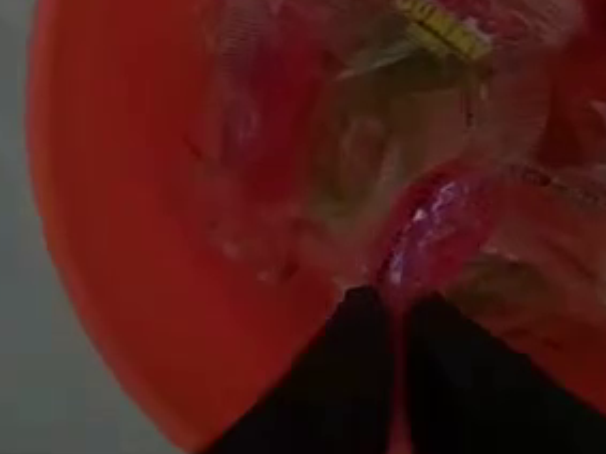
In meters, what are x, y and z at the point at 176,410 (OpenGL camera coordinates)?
(-0.021, -0.031, -0.121)

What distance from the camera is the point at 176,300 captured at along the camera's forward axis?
0.135m

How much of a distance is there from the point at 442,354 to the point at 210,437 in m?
0.055

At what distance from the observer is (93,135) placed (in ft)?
0.394

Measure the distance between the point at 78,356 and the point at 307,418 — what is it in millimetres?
193

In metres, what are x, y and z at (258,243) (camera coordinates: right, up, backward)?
(-0.009, -0.003, -0.147)

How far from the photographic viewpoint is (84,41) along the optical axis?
114 millimetres

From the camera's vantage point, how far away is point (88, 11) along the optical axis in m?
0.113

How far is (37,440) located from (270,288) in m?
0.142

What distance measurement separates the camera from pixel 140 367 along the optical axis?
0.120 m

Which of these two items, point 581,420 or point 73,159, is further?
point 73,159

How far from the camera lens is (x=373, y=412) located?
6.7cm

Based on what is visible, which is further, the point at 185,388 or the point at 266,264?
the point at 266,264

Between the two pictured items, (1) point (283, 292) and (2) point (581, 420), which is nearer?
(2) point (581, 420)

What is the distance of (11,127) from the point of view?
226 mm

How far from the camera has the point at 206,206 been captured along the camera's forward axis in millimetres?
147

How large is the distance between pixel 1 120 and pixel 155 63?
11.5 cm

